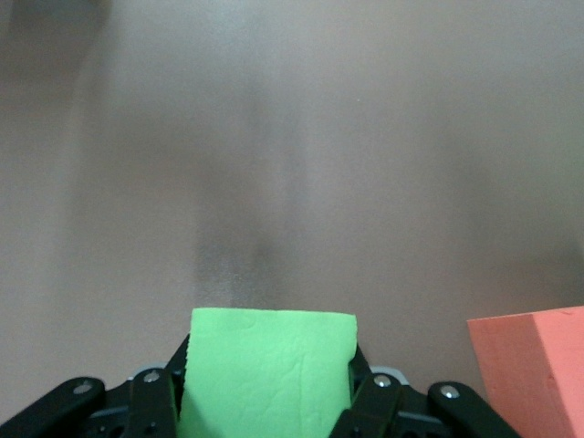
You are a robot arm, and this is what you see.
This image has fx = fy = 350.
The additional distance from the camera to the orange block at (x=537, y=370), beyond the green block at (x=270, y=366), is 2.2 cm.
Looking at the surface at (x=372, y=318) and the surface at (x=310, y=381), the camera sits closer to the surface at (x=310, y=381).
Along the camera's viewing axis, the surface at (x=549, y=182) is 22.8 cm out.
In this image, the depth of the surface at (x=208, y=348) is roughly 12.2 cm.
The 3D distance between the green block at (x=270, y=366) and the orange block at (x=537, y=370) comes to 11.1 cm.
By my estimate, the surface at (x=104, y=266) is 20.9 cm from the camera.
The camera sees the surface at (x=26, y=276) at a depth of 20.7 cm.
The surface at (x=193, y=16) sits 27.3 cm from the camera.
